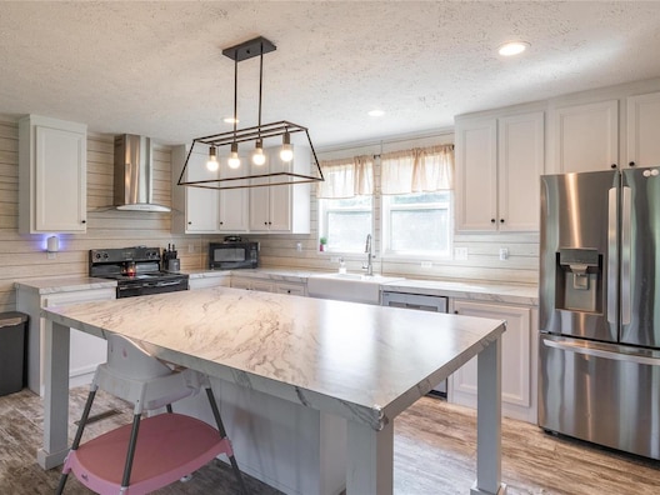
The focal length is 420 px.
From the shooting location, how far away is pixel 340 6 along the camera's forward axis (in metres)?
1.85

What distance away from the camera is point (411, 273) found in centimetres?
414

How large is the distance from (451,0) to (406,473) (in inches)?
94.5

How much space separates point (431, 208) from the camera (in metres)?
4.06

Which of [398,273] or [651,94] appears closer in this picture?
[651,94]

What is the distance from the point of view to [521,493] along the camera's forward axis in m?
2.14

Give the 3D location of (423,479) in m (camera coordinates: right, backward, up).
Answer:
(0.51, -2.29, -1.27)

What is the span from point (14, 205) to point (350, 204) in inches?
124

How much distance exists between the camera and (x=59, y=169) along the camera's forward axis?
3747mm

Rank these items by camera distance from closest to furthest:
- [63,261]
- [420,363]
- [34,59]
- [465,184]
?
1. [420,363]
2. [34,59]
3. [465,184]
4. [63,261]

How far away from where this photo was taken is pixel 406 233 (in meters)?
4.25

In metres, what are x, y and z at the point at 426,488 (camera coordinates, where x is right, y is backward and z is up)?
(0.51, -2.21, -1.27)

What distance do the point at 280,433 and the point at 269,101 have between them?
229 centimetres

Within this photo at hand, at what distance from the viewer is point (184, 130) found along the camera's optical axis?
162 inches

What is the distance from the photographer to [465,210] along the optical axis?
3.44m

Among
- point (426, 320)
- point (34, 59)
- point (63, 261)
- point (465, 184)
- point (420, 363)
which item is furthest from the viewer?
point (63, 261)

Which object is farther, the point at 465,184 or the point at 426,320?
the point at 465,184

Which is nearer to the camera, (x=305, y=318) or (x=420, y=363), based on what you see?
(x=420, y=363)

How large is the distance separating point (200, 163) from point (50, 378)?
298 cm

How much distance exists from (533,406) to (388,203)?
229 cm

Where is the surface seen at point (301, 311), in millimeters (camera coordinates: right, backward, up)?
(-151, -2286, -350)

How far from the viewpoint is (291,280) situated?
4.28 metres

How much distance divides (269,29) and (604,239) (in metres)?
2.25
